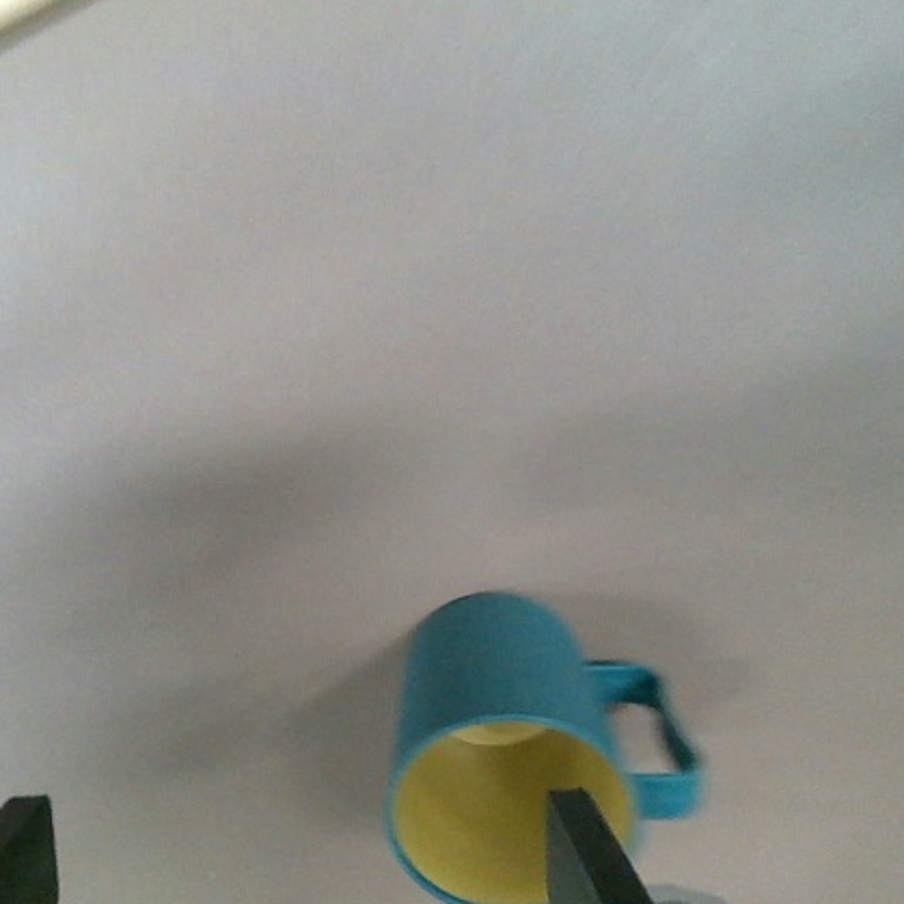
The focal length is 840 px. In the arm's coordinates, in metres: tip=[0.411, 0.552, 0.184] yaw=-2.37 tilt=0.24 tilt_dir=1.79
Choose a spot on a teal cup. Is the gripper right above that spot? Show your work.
Teal cup: at (510, 747)
Going straight down, the gripper lands at: (382, 511)
Offset right in the picture: about 0.052 m
Offset up in the picture: about -0.090 m
Picture right, in the arm's axes = (cos(yaw), sin(yaw)) = (cos(-2.37), sin(-2.37)) = (-0.717, -0.697)
Picture up, in the arm's axes = (-sin(yaw), cos(yaw)) = (0.697, -0.717)
Move = offset right * picture right + offset up * picture up = 0.052 * (-0.717, -0.697) + (-0.090) * (0.697, -0.717) = (-0.100, 0.028) m
New position = tip + move = (0.411, 0.552) + (-0.100, 0.028) = (0.311, 0.580) m
Length of the move = sqrt((-0.100)^2 + 0.028^2) = 0.104 m
Lined up (within 0.02 m)? 0.104 >= 0.02, so no
